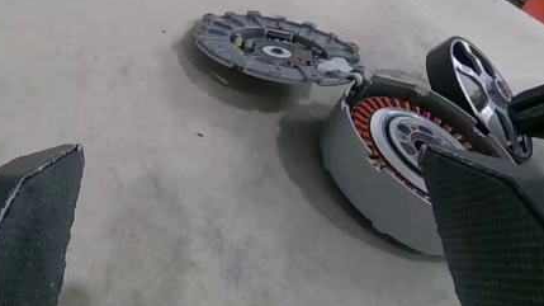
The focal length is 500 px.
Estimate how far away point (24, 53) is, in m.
0.195
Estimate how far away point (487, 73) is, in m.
0.281
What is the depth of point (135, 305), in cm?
13.5
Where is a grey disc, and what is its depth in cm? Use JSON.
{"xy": [279, 50], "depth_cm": 24.5}
